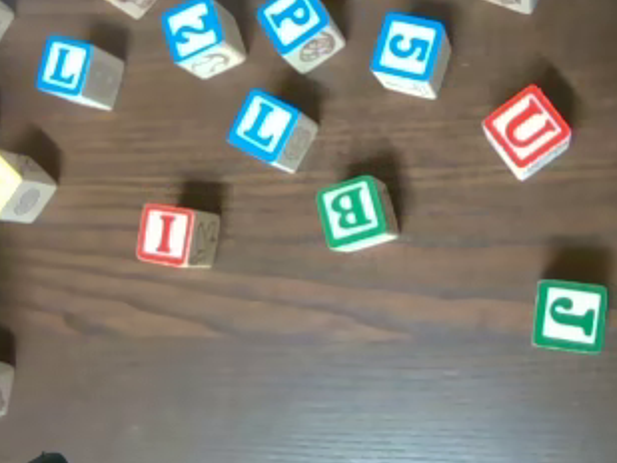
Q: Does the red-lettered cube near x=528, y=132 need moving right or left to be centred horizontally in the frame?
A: left
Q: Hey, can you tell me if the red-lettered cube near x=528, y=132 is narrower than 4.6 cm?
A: yes
